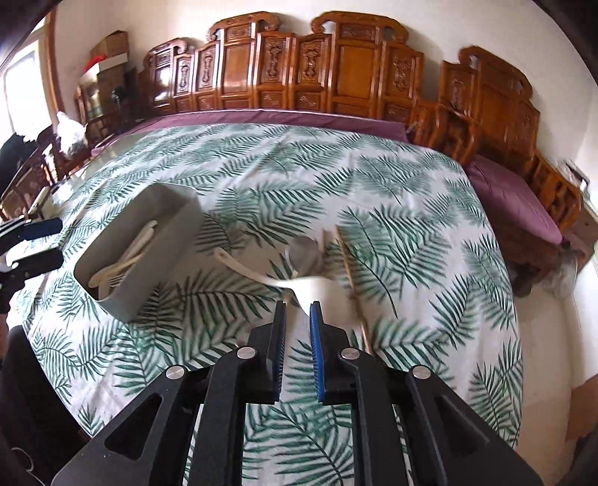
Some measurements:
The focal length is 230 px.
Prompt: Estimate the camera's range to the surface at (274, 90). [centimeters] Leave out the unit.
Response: 107.3

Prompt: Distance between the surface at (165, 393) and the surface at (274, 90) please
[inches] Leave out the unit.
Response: 55.4

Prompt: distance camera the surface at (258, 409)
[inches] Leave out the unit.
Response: 6.8

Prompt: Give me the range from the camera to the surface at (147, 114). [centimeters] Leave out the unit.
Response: 135.1

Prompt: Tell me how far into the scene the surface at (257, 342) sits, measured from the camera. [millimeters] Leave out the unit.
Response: 89

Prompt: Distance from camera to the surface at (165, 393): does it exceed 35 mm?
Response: yes

